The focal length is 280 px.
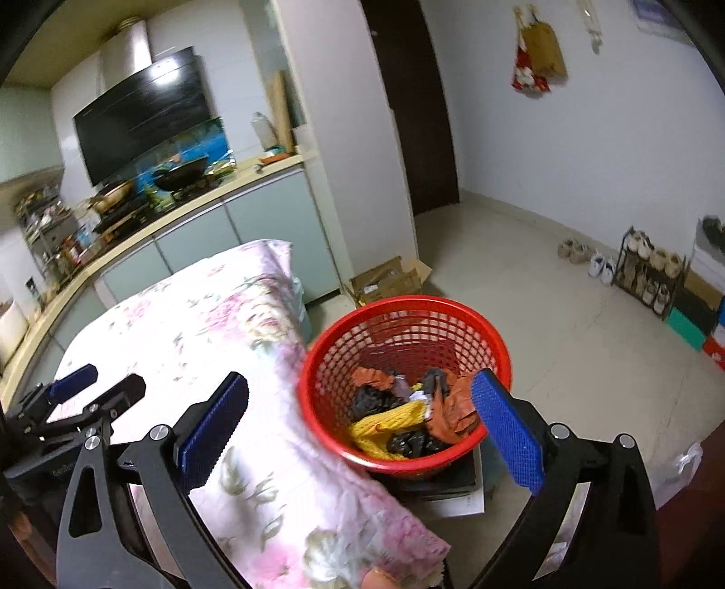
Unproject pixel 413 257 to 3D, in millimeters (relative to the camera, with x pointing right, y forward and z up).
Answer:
(247, 1256, 184)

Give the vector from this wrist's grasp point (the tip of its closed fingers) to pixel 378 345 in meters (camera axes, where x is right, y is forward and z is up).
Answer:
(0.023, 0.223, -0.025)

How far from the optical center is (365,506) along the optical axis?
0.169m

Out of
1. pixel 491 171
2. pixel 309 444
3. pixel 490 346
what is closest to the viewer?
pixel 309 444

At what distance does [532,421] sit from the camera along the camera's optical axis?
0.068m

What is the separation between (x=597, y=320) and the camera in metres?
0.931

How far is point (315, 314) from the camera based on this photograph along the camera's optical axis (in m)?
1.433

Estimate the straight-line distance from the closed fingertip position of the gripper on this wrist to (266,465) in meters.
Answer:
0.130

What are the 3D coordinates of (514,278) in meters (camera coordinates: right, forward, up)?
(0.814, 1.306, 0.101)

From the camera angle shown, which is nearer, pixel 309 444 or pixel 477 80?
pixel 309 444

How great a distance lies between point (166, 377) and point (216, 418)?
0.303m

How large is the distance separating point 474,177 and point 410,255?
52.38 inches

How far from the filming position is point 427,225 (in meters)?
1.990

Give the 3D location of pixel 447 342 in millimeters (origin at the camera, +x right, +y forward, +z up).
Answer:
(109, 334, -56)

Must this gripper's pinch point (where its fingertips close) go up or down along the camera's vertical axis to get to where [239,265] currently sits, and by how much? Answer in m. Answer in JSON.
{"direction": "up", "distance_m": 0.099}

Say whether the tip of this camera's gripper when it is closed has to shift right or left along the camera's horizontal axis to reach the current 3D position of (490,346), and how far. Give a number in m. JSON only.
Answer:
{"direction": "right", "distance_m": 0.132}

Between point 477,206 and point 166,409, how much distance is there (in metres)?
2.373

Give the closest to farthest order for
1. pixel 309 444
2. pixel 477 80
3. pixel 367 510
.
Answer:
pixel 367 510, pixel 309 444, pixel 477 80

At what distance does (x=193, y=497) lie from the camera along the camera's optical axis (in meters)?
0.158

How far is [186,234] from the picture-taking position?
1.020 m

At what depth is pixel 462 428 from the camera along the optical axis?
0.740 feet

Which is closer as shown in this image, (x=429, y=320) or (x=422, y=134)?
(x=429, y=320)

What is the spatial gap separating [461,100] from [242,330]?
223.5 centimetres

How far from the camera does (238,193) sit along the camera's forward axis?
3.439 ft

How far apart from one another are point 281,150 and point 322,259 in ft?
1.926

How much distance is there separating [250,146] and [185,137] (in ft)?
1.393
